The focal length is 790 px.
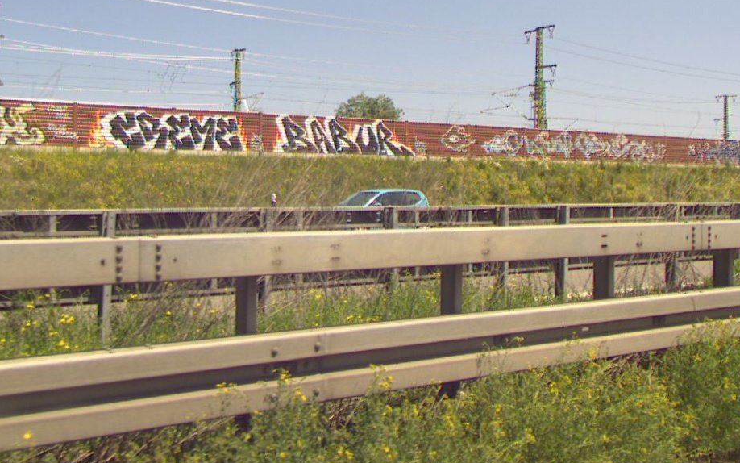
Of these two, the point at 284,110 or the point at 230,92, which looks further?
the point at 230,92

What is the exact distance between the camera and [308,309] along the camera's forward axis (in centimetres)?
577

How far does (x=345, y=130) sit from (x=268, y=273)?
137 feet

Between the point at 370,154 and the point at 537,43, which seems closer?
the point at 370,154

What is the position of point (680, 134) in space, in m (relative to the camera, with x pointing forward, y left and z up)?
(64.57, -23.88, 7.41)

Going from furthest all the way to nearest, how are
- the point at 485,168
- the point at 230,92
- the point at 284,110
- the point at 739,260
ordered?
the point at 230,92 → the point at 485,168 → the point at 284,110 → the point at 739,260

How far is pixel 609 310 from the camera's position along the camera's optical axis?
4.88 m

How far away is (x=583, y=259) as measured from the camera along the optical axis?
5378mm

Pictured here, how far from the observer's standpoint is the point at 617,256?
569 centimetres

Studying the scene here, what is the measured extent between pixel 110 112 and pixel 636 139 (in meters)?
40.3

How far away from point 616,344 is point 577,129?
5446 centimetres

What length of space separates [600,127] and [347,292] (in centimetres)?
5534

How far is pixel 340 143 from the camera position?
45334 mm

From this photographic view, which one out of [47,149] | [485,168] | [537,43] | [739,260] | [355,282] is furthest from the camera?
[537,43]

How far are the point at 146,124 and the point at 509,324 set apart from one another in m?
36.2

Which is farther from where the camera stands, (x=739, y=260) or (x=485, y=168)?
(x=485, y=168)

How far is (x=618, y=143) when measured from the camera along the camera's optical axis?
2369 inches

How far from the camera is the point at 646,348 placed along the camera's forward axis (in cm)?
577

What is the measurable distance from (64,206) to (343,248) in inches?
102

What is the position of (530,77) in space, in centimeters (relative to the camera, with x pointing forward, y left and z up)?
(6793, -1336, 1248)

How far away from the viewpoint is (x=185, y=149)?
3787 cm

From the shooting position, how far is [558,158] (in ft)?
175

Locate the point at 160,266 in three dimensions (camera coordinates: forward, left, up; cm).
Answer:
(338, 91, -15)
